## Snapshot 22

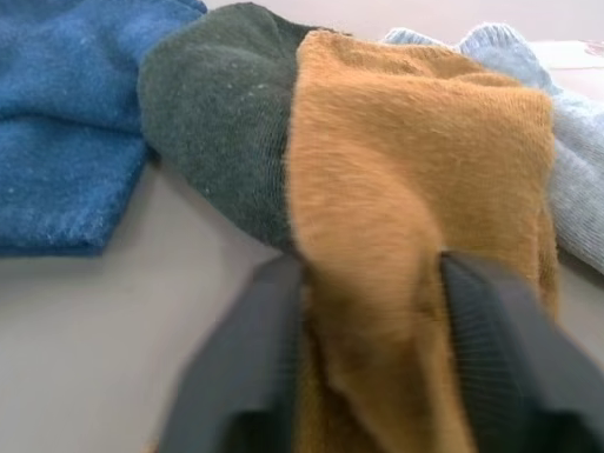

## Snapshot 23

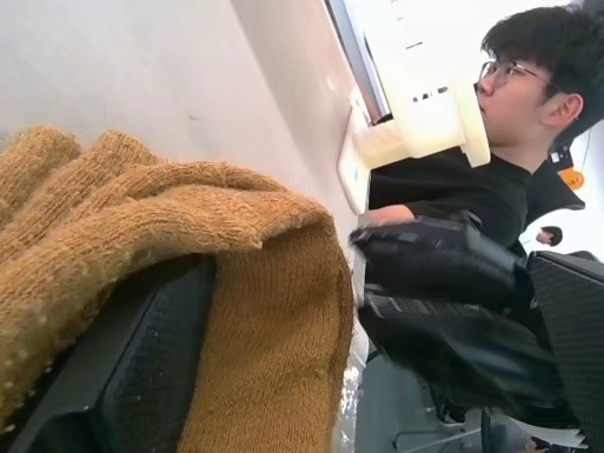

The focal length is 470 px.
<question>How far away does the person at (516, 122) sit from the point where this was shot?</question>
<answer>86.8 cm.</answer>
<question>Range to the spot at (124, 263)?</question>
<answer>6.7 cm.</answer>
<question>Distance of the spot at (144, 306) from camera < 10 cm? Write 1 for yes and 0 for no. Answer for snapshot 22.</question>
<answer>0</answer>
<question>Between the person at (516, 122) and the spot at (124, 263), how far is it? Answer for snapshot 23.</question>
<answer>93.5 cm.</answer>
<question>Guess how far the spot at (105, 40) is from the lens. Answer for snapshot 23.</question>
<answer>12.8 cm.</answer>
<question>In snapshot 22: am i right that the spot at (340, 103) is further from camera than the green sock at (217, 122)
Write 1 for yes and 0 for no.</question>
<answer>0</answer>
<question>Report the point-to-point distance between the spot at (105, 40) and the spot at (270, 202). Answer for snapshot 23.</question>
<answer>7.6 cm.</answer>
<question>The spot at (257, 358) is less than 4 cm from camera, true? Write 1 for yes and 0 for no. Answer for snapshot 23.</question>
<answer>0</answer>
